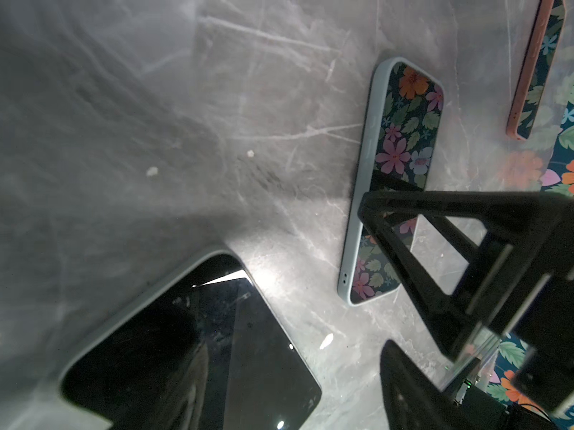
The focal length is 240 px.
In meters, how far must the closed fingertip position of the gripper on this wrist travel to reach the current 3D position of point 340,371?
0.13

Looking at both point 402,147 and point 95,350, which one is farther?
point 402,147

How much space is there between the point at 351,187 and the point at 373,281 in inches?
2.77

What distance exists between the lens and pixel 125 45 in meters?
0.08

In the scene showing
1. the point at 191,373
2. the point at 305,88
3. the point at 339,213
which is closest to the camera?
the point at 191,373

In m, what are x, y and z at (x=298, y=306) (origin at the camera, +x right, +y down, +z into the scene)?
(0.007, 0.053, 0.148)

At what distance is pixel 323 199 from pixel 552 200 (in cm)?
9.3

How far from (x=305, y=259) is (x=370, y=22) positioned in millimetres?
130

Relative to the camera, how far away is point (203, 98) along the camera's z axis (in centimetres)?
9.3

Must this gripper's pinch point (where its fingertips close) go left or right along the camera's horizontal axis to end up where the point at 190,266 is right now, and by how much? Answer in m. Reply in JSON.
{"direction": "left", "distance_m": 0.040}

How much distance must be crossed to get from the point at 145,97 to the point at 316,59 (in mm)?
79

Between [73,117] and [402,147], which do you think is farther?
[402,147]

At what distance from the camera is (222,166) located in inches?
4.05

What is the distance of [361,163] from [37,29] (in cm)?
14.0

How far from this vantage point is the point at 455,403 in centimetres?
38.3

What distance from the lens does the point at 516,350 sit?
58.8 cm

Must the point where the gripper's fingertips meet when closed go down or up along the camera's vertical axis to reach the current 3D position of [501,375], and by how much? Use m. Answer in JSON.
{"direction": "down", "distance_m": 0.349}

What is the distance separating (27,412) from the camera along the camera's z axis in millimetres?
84

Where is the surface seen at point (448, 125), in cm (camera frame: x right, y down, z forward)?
(14.5, -7.5, 20.9)

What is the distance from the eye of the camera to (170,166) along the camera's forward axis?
92mm

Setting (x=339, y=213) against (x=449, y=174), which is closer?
(x=339, y=213)

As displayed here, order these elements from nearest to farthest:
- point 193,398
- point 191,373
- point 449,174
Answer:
point 193,398 < point 191,373 < point 449,174

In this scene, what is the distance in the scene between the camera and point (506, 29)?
0.23 meters

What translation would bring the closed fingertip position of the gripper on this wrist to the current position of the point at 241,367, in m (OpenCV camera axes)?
(-0.026, 0.020, 0.028)

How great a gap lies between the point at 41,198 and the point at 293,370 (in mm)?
142

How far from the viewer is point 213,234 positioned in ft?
0.35

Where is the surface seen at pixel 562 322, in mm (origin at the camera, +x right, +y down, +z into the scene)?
(87, 32, 72)
